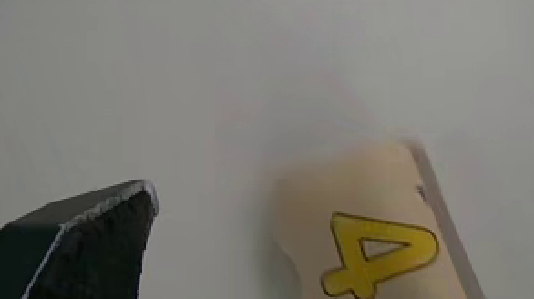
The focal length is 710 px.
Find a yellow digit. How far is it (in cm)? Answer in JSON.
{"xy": [414, 245], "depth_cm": 12.6}
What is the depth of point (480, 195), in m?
0.13
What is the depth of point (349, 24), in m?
0.14
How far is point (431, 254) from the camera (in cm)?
12.6
